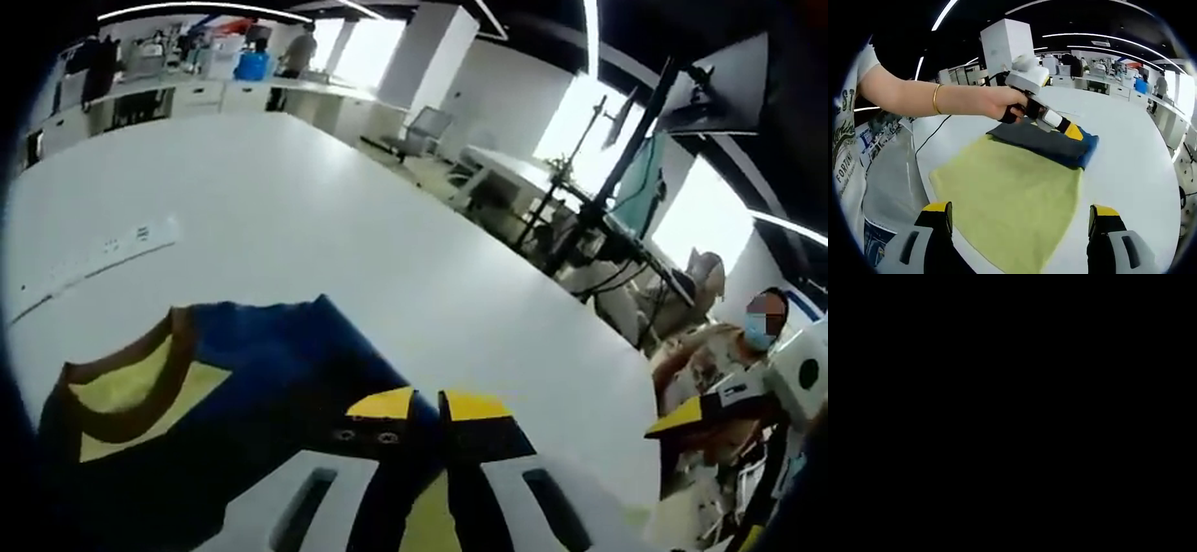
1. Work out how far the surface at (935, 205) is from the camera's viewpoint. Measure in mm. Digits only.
79
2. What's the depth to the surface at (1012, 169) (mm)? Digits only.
274
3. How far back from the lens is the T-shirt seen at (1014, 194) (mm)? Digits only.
221
